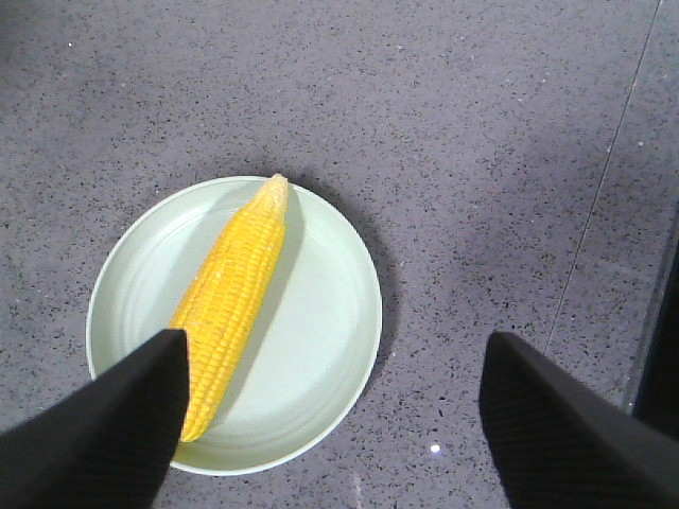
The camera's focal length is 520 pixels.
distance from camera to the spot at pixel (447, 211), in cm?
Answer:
approximately 38.5 centimetres
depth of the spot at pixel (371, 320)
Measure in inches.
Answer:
approximately 13.4 inches
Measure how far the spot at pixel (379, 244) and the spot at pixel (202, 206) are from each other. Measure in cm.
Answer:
approximately 13.1 centimetres
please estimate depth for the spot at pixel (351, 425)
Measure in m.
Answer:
approximately 0.334 metres
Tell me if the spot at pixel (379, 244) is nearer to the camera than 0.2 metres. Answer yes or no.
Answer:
no
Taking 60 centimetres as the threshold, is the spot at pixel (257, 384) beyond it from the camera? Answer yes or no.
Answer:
no
